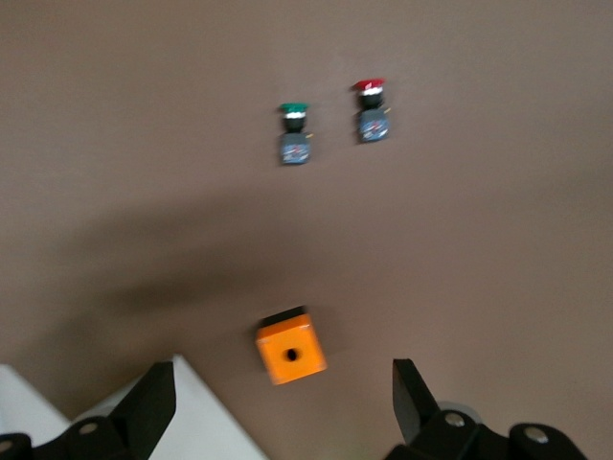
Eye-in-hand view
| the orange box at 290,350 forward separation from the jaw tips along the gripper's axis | 354 mm |
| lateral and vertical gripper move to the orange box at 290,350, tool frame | 12 mm left, then 153 mm down |
